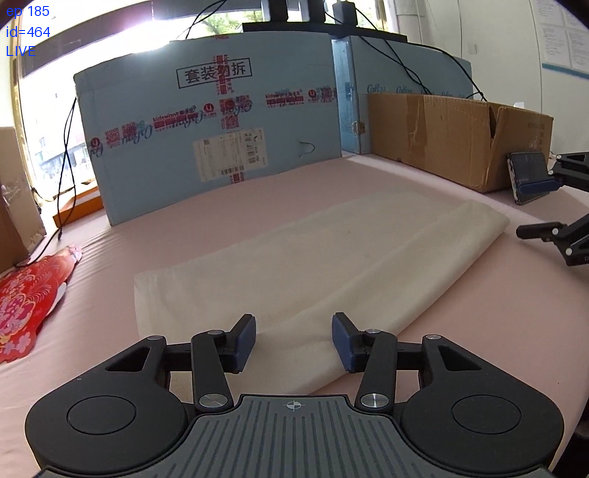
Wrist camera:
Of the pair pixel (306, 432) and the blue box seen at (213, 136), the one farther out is the blue box seen at (213, 136).
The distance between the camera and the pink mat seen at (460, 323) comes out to 15.4 cm.
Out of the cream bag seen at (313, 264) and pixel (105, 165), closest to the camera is the cream bag seen at (313, 264).
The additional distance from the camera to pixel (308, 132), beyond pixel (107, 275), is 23.6 cm.
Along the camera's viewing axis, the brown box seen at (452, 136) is 34.5 cm out.
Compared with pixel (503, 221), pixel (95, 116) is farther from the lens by 8.1 cm.
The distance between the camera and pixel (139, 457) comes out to 3.6 cm.
